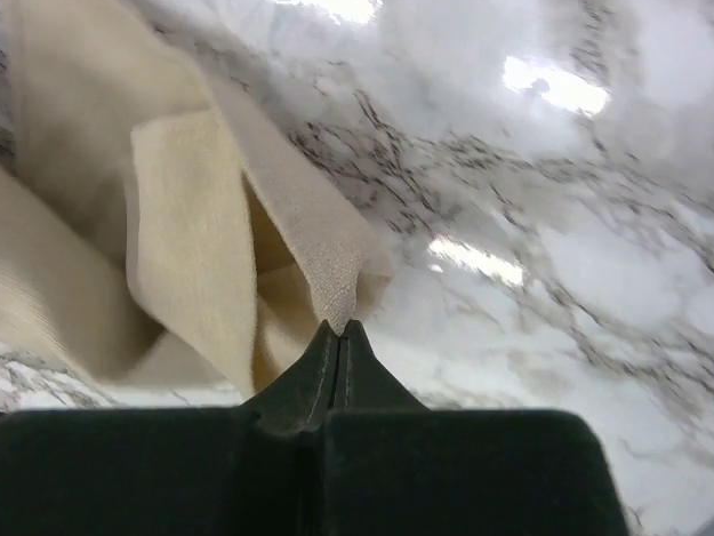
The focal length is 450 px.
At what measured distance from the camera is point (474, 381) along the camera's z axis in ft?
0.889

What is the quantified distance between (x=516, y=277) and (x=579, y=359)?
0.205 feet

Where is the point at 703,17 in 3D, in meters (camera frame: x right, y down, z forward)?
(0.139, -0.100, 0.177)

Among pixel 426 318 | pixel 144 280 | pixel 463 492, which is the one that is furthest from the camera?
pixel 426 318

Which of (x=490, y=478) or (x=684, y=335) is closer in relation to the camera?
(x=490, y=478)

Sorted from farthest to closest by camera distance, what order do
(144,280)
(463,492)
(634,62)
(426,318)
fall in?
(426,318) → (144,280) → (634,62) → (463,492)

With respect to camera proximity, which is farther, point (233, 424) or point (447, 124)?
point (447, 124)

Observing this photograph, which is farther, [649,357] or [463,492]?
[649,357]

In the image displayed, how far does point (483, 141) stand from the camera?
8.45 inches

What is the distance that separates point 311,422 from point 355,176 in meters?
0.180

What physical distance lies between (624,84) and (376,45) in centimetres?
11.1

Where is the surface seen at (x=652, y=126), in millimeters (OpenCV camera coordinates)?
(131, -63, 196)

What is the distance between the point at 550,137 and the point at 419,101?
0.063 meters

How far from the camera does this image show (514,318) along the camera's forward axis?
0.815 ft

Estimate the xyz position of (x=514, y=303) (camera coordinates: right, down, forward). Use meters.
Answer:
(0.087, 0.019, 0.245)

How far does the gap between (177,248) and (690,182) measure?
237 millimetres

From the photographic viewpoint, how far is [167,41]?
0.751 feet

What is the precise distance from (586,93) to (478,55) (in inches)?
2.00

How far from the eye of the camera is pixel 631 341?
9.39 inches

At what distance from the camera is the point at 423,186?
0.230 m

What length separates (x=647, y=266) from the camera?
221mm

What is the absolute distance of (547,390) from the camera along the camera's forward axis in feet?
0.861

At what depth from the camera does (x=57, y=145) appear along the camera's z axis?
0.880 feet
